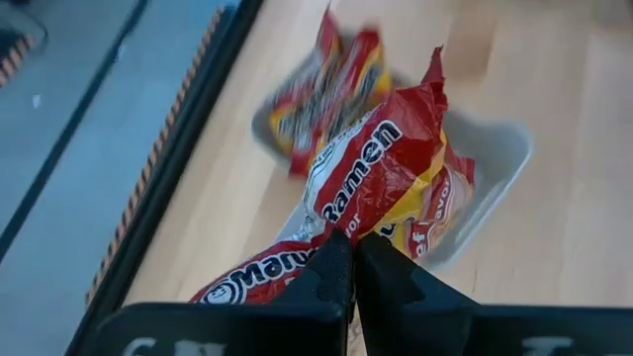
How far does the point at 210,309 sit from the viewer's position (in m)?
0.035

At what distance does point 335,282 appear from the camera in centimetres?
6.7

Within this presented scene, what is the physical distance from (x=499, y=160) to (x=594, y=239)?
10.2 cm

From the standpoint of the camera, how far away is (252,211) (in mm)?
331

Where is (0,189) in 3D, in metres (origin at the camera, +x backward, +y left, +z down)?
(-1.428, 1.435, 0.036)

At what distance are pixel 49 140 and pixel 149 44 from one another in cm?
65.4

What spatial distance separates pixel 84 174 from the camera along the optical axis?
1.397m

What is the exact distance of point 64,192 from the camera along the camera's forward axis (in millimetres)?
1380

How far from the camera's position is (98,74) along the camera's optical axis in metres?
1.568

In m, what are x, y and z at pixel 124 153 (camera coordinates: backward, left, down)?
(-1.403, 0.862, -0.122)

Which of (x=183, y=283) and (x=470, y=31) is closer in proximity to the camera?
(x=183, y=283)

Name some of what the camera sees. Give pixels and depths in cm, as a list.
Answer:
- grey tray [495, 188]: 30.3 cm
- red-and-yellow noodle packet [381, 172]: 9.8 cm

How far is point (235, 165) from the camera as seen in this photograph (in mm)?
349

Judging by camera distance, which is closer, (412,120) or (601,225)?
(412,120)

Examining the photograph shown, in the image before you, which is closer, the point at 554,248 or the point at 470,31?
the point at 554,248

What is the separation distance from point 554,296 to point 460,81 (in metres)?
0.222

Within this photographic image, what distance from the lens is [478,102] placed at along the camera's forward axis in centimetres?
33.2

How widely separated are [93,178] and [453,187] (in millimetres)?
1632
